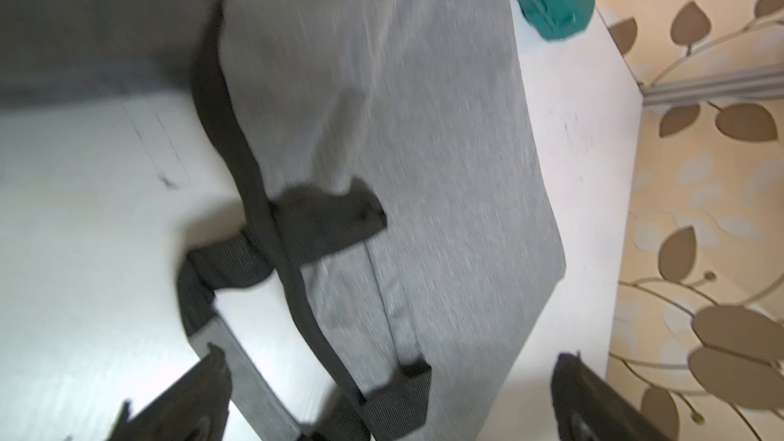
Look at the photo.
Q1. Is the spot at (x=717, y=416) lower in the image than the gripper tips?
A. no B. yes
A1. B

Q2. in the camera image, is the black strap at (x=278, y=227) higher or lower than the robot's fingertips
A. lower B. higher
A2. B

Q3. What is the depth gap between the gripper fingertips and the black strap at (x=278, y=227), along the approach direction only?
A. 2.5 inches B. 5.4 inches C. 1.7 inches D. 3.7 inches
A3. D

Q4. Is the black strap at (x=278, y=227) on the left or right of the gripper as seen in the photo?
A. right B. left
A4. B

